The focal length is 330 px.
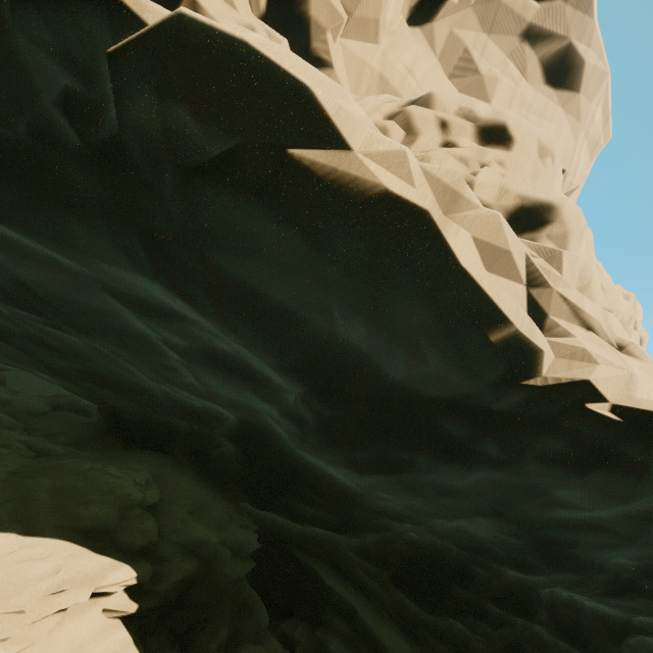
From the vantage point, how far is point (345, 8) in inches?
473

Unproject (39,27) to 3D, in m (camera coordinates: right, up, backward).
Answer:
(-2.34, 2.44, -2.66)

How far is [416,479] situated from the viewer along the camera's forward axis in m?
6.45

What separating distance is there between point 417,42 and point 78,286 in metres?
18.4

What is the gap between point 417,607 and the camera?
10.6 meters

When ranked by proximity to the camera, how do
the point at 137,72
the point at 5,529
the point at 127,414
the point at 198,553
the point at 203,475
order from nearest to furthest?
the point at 137,72
the point at 5,529
the point at 198,553
the point at 203,475
the point at 127,414

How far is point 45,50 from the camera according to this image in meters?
2.77

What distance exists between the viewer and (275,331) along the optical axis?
477 cm

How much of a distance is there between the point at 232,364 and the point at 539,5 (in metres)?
23.4

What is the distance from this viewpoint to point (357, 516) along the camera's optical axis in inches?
366

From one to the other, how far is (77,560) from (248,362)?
3674mm

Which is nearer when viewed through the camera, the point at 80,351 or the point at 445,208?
the point at 445,208

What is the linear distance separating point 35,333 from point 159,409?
13.9 ft

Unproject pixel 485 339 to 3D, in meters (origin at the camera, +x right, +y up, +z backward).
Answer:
(2.10, -0.17, -4.32)

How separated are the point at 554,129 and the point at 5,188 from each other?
22444mm

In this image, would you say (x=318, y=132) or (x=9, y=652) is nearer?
(x=318, y=132)

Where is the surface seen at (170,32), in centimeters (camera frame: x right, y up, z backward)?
(-113, 214, -238)

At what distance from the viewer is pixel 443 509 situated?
7.56 m

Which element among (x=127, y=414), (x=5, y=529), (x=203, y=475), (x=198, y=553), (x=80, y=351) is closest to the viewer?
(x=5, y=529)

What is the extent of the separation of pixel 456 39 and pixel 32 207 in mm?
20183

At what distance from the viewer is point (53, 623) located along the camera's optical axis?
409 cm

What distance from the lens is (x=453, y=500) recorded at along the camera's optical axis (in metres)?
7.03

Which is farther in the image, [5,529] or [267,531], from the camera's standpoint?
[267,531]
